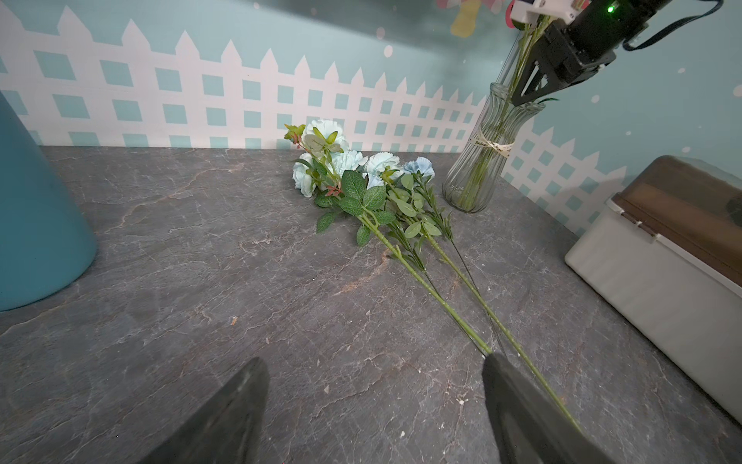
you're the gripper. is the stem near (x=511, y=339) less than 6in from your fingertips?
No
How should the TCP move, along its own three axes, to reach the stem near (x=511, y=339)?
6.9in right, then 7.3in down, then 6.8in forward
